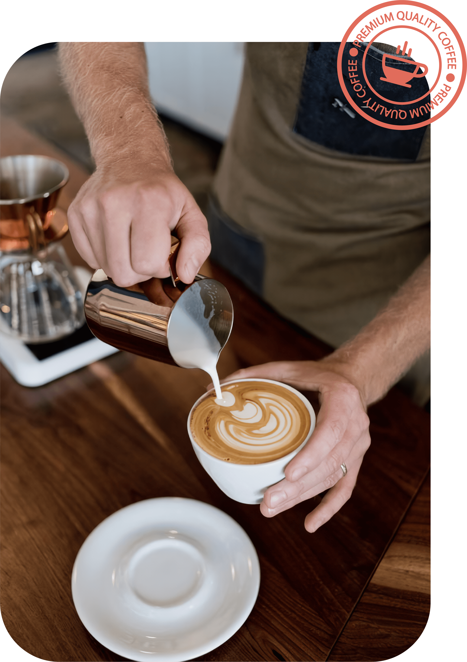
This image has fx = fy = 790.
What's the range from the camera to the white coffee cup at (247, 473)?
The camera is 21.8 inches from the white coffee cup at (247, 473).
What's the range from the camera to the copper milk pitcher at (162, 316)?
The camera is 21.4 inches from the copper milk pitcher at (162, 316).
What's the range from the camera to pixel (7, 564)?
The camera is 23.5 inches from pixel (7, 564).
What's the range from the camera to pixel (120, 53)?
The camera is 25.4 inches from pixel (120, 53).
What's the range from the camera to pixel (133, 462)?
The camera is 26.0 inches from pixel (133, 462).
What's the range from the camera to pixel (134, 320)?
The camera is 21.9 inches from pixel (134, 320).
